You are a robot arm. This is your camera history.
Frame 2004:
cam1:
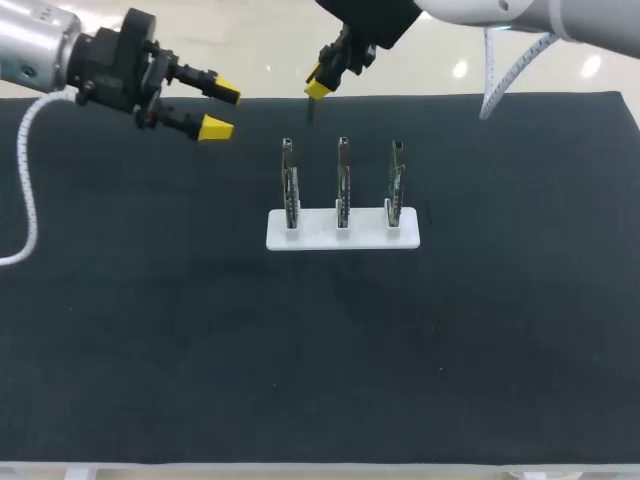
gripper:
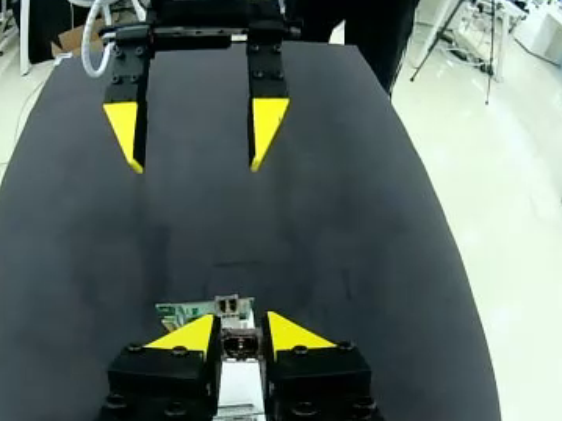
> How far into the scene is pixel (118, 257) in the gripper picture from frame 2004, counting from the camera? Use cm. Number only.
36.0
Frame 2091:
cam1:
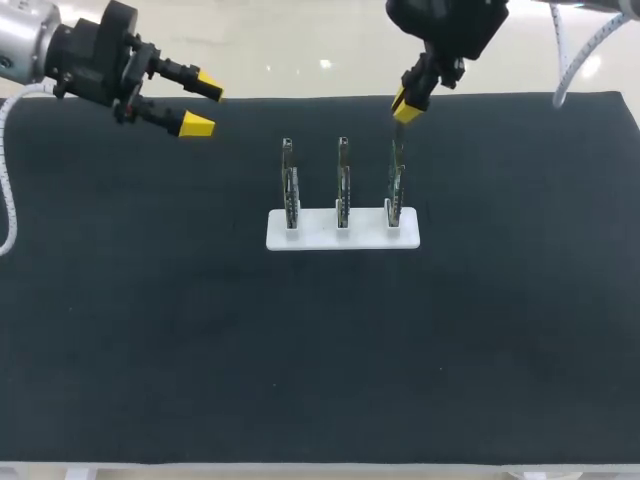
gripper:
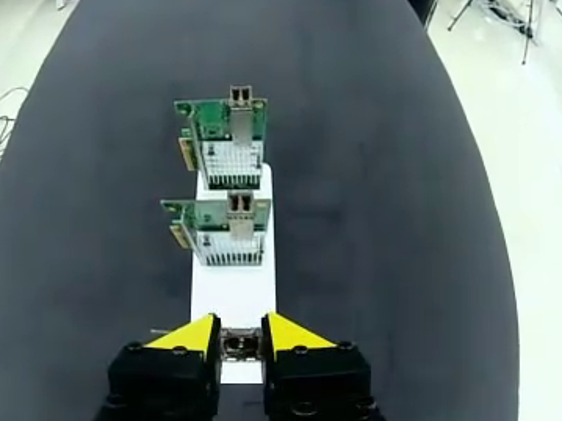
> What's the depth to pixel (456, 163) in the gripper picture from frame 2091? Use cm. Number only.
38.0
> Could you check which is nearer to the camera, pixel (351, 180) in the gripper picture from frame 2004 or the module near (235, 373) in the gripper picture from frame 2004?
module near (235, 373) in the gripper picture from frame 2004
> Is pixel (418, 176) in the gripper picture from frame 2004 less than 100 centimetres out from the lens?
Yes.
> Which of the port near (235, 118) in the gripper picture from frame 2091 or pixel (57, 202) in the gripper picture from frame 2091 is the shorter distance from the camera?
port near (235, 118) in the gripper picture from frame 2091
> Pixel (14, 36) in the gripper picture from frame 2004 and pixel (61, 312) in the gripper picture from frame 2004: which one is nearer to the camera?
pixel (61, 312) in the gripper picture from frame 2004
